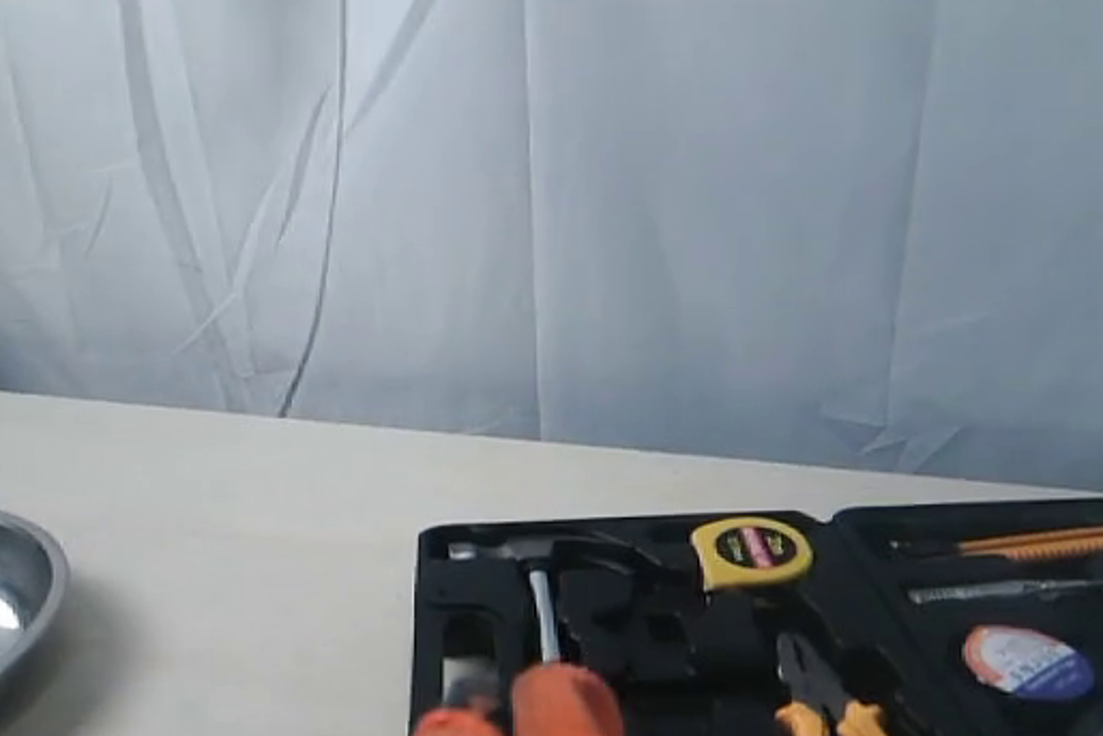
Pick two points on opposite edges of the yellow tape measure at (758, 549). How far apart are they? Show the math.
Physical size ~ 5.7 cm
Endpoints: (697, 556), (808, 545)
Size in pixels = sqrt((808 - 697)**2 + (556 - 545)**2) = 112 px
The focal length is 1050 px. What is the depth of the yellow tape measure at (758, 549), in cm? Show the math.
Depth = focal length * physical size / size in pixels = 1050 * 5.7 / 112 = 53.4 cm
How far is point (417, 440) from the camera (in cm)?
72.4
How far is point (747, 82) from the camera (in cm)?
66.7
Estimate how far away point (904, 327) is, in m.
0.70
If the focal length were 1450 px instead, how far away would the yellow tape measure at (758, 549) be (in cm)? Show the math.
Depth = focal length * physical size / size in pixels = 1450 * 5.7 / 112 = 73.8 cm
